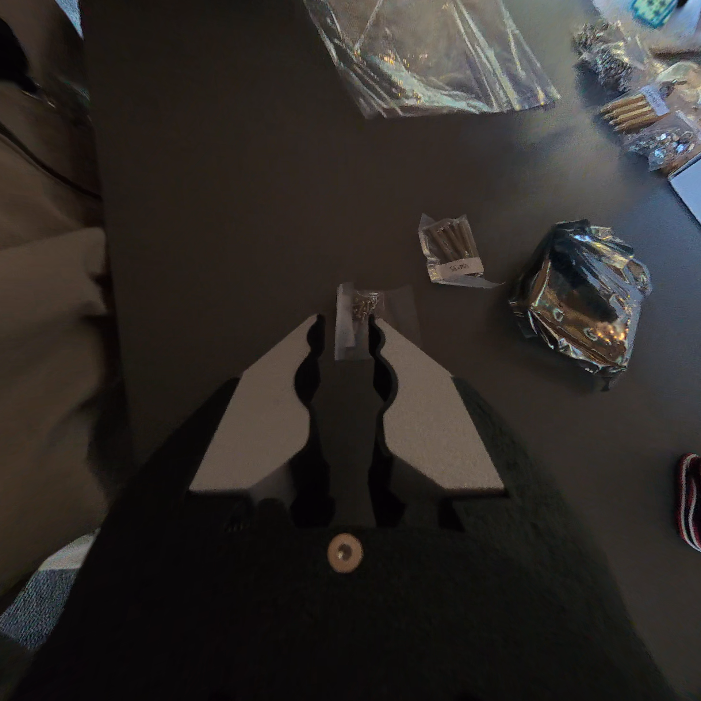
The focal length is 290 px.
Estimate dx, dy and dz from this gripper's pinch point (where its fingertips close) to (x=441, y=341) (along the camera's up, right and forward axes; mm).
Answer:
(-10, 53, 15)

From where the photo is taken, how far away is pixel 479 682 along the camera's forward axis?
0.123 ft

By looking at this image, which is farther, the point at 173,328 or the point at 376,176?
the point at 376,176

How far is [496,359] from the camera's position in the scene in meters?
0.17

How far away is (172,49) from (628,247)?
1.005 feet

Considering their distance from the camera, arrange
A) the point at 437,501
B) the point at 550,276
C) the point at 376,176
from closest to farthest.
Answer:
1. the point at 437,501
2. the point at 550,276
3. the point at 376,176

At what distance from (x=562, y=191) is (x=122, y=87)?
11.78 inches

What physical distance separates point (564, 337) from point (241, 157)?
8.45 inches

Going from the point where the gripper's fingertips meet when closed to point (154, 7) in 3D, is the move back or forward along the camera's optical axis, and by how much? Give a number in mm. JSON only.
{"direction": "forward", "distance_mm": 49}

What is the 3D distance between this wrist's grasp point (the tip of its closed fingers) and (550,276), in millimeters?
116

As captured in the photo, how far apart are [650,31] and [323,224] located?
1.287 feet

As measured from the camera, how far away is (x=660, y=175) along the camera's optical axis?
9.19 inches

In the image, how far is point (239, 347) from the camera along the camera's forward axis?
0.491 feet

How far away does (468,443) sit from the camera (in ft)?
0.24

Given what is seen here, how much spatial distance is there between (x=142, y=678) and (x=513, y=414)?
17.0 cm

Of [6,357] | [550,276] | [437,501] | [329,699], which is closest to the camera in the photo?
[329,699]

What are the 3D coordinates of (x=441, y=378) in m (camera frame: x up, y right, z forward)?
(-0.009, 0.029, 0.094)

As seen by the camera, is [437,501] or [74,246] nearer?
[437,501]

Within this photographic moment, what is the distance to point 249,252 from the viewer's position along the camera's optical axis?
0.17 m

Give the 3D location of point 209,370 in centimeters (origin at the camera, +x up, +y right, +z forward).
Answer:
(-1.0, -6.9, 14.5)

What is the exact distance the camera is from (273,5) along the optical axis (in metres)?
0.22

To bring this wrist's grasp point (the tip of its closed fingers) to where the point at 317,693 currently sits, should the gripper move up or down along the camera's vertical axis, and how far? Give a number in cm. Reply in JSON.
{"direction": "down", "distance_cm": 5.8}

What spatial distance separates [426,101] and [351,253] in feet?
0.47

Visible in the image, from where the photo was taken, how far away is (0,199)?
125 millimetres

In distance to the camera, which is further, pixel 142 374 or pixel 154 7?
pixel 154 7

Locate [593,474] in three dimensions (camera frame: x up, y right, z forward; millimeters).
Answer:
(-67, 132, 160)

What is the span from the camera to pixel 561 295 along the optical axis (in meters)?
0.16
